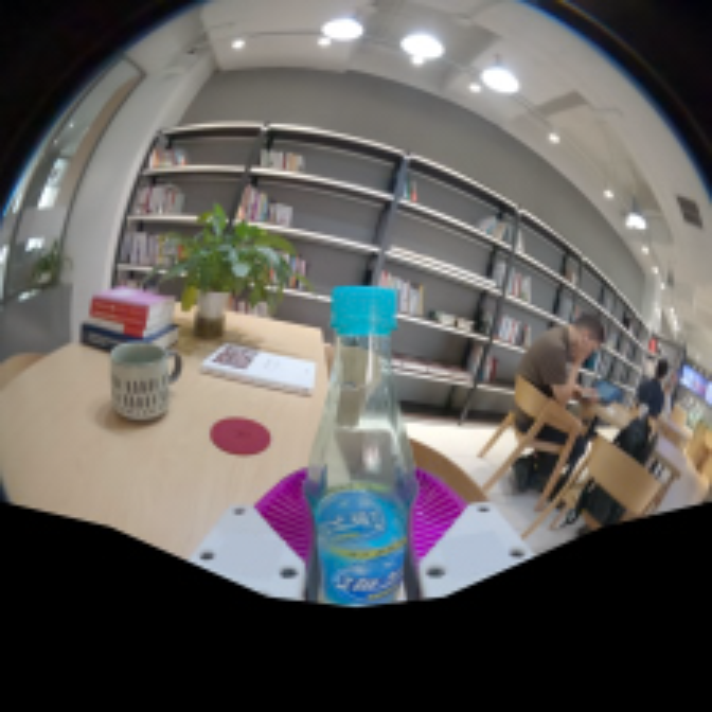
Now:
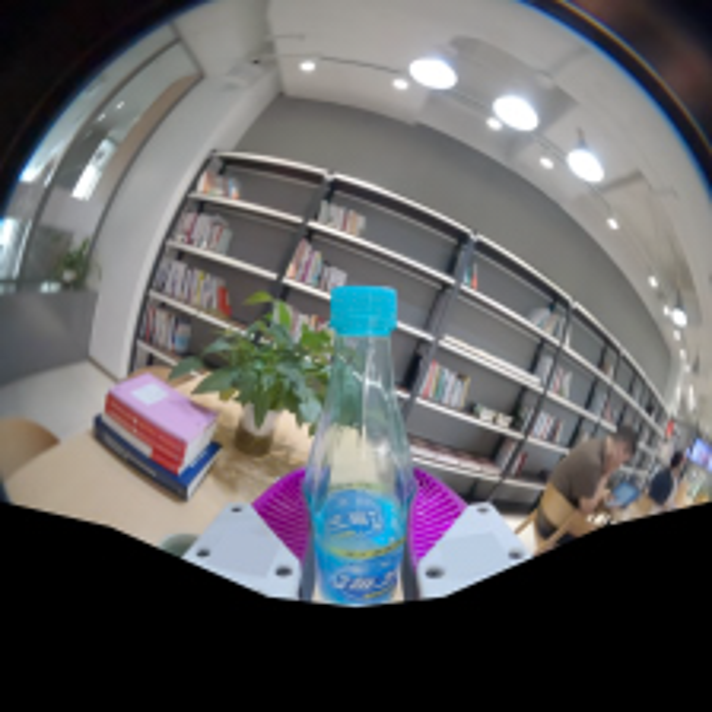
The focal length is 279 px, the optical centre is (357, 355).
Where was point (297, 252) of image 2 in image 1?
[243, 197]
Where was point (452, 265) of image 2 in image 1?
[393, 185]
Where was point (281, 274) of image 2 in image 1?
[232, 218]
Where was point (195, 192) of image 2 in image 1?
[147, 169]
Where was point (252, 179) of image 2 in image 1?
[197, 146]
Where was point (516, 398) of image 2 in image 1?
[476, 304]
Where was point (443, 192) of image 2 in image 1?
[376, 124]
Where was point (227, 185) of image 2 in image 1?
[175, 156]
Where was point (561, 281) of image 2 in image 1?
[507, 192]
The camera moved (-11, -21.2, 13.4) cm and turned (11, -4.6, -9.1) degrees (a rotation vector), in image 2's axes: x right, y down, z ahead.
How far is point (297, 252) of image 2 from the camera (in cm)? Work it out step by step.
Same point in image 1: (243, 197)
Lens distortion: too large to triangulate
Estimated depth ≈ 174.1 cm
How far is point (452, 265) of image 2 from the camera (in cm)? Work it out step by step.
Same point in image 1: (393, 185)
Lens distortion: too large to triangulate
Estimated depth ≈ 200.3 cm
